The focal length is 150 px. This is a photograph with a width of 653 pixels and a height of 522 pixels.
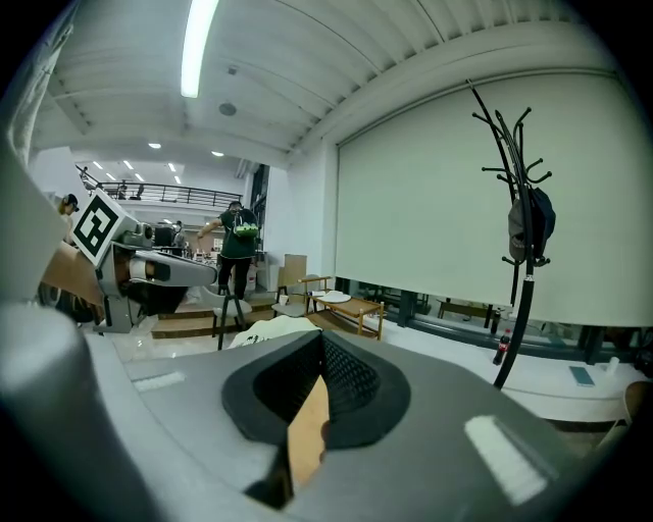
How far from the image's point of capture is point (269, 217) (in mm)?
3207

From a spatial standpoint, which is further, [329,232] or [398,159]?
[329,232]

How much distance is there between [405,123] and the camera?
1113 millimetres

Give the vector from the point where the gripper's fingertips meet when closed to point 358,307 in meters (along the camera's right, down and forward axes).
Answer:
(0.249, 0.305, 0.907)

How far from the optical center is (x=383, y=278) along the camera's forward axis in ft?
4.487

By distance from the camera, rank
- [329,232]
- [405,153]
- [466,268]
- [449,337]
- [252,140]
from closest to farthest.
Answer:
[466,268] → [449,337] → [405,153] → [329,232] → [252,140]

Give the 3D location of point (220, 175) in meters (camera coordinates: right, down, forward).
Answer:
(-4.892, -3.803, 6.127)

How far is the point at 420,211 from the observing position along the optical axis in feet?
3.594

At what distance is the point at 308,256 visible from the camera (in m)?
2.002

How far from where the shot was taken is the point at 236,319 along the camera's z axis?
164.7cm

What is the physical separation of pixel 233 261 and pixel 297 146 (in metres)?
2.044

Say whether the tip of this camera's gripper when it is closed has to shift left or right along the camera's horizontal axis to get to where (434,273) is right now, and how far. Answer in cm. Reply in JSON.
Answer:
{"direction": "right", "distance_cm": 84.1}

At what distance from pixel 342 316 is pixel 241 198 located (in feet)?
24.898

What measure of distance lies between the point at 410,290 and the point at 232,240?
2.105 meters

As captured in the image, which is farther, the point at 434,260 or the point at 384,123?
the point at 384,123

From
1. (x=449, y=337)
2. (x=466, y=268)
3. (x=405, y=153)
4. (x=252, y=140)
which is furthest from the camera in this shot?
(x=252, y=140)

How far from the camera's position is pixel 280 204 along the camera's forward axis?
2.803 m

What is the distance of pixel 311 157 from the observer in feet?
6.630

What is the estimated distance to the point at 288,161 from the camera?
8.236 feet

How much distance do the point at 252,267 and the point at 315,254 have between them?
1315 mm

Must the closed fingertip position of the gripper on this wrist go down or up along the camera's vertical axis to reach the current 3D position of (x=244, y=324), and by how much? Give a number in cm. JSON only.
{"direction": "down", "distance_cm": 60.3}

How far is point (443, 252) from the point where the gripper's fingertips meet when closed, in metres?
1.234

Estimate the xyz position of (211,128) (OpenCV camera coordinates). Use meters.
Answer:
(-1.677, -1.904, 1.621)

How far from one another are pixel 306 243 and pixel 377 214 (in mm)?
992

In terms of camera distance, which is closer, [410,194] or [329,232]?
[410,194]

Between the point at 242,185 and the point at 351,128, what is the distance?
7053 millimetres

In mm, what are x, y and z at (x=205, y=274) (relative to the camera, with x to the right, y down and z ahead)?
(-149, 25, 168)
